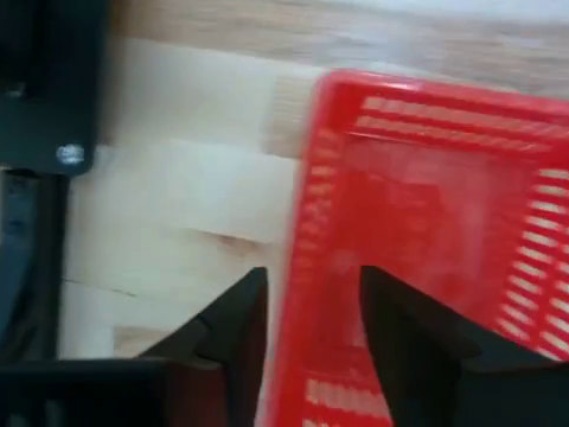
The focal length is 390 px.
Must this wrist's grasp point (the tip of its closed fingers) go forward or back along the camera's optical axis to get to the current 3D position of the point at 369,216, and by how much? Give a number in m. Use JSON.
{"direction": "forward", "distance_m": 0.082}

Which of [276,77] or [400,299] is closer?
[400,299]

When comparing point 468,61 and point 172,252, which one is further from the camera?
point 172,252

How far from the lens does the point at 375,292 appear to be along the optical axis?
0.092 m

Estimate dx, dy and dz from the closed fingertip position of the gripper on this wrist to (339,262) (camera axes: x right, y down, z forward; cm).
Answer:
(2.0, 0.5, 8.7)

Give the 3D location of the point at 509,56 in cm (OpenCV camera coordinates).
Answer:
(10.5, -7.3, 18.0)

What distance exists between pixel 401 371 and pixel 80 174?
0.180 m

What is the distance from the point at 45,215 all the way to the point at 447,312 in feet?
0.648

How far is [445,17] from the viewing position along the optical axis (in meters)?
0.180

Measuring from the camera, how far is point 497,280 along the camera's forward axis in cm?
19.1

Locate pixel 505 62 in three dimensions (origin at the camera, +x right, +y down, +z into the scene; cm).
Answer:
(10.3, -7.1, 18.0)

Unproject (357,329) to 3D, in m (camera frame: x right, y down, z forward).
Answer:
(0.038, 0.061, 0.202)

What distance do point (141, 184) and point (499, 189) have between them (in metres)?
0.179

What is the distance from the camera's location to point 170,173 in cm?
20.1

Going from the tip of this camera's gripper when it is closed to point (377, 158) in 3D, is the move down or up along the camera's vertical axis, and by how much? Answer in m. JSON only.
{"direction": "up", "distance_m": 0.047}

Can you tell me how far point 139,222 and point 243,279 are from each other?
12.9 centimetres

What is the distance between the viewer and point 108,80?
19.7cm

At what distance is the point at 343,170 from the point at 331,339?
8.9 cm

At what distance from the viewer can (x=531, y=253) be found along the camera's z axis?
18.6 cm

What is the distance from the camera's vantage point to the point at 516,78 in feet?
0.594

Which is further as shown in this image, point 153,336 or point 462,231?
point 153,336

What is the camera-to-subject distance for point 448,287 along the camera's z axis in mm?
193

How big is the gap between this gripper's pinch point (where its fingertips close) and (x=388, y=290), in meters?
0.026

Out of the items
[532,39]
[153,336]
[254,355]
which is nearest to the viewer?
[254,355]

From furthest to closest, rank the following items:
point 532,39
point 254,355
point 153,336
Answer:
point 153,336, point 532,39, point 254,355

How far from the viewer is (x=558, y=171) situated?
175mm

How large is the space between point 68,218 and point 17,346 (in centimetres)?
7.1
